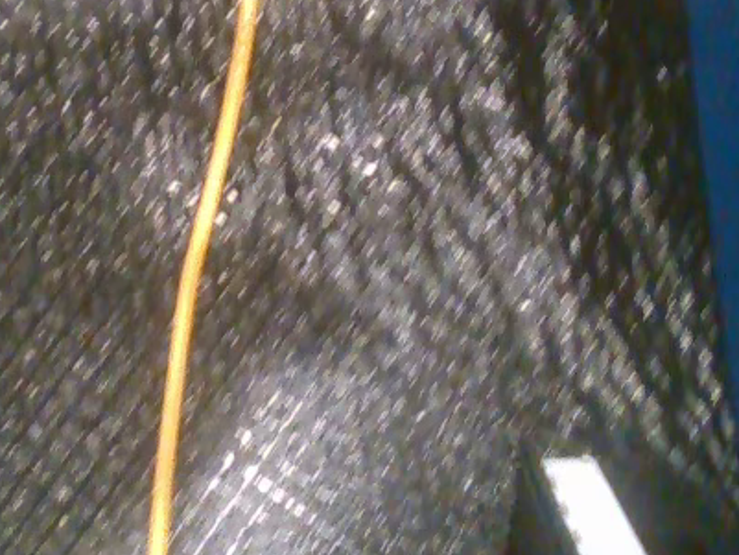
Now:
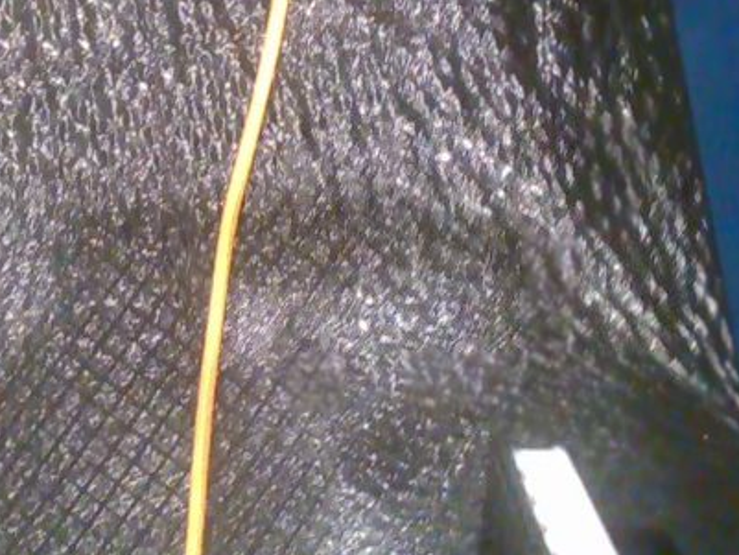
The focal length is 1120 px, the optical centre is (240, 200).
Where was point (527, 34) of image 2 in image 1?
[538, 85]
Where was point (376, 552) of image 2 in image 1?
out of view
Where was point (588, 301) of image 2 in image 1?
[587, 386]
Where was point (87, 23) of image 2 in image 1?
[46, 61]
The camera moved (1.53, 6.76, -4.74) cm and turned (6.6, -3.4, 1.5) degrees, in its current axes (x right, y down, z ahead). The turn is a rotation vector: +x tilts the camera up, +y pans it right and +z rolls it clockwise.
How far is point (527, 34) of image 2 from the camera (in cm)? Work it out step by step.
Match in image 1: (538, 85)
Lens distortion: small
Without the rotation = (538, 85) rotated by (-6.6, 3.4, -1.5) degrees = (607, 205)
Disparity in y = 205 - 34 = 171 px
Pixels from centre = 205 - 200 = 5 px
Depth = (focal length × move down - pixels from centre × move ahead) / disparity = (1120 × 6.76 - 5 × (-4.74)) / 171 = (7571.2 - (-23.7)) / 171 = 7594.9 / 171 = 44.4 cm
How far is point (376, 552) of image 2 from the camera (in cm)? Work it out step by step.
Match in image 1: out of view, so can't triangulate
Depth ≈ 40.2 cm
